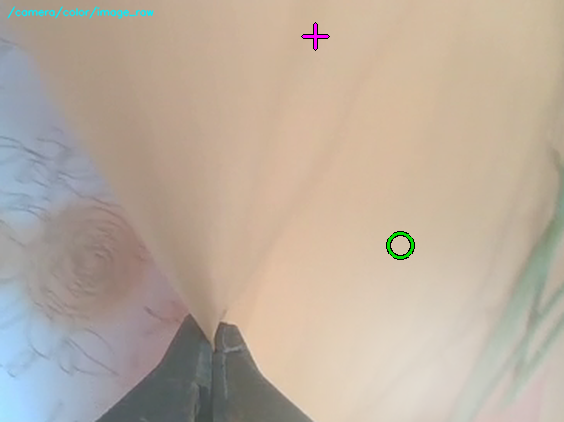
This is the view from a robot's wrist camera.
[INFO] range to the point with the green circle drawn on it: 29.2 centimeters.
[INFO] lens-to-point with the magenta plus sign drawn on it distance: 23.3 centimeters.
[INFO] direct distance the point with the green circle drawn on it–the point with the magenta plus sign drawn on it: 10.9 centimeters.
